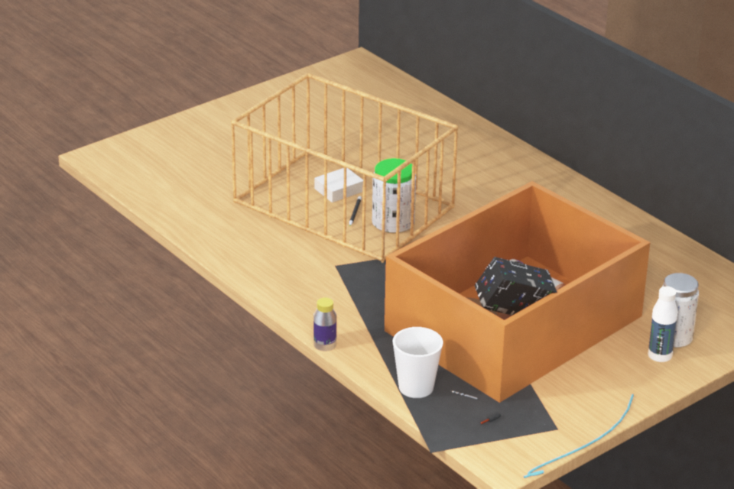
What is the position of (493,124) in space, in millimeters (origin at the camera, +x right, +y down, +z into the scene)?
(285, -271, 4298)

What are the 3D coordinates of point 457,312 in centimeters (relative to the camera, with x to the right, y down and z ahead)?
(16.3, 12.2, 343.3)

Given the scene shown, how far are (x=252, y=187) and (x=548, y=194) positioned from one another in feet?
2.08

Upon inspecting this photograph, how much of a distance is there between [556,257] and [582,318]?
27.7 cm

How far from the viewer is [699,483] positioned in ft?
13.64

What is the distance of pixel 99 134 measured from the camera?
5.93 meters

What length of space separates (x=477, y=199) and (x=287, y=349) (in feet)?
3.70

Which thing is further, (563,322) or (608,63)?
(608,63)

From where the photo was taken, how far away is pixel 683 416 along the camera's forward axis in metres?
4.12

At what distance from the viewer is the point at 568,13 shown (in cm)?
668.2

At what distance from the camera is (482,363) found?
11.269 feet

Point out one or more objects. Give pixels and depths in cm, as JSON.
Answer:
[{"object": "jar", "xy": [392, 196], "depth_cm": 385.5}]

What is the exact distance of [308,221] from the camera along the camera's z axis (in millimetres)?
3897

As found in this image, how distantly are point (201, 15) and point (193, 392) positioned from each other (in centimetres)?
214.5

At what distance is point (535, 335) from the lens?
3.43 m

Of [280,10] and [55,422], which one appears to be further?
[280,10]

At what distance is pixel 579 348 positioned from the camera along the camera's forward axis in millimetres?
3560

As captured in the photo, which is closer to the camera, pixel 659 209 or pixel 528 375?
pixel 528 375
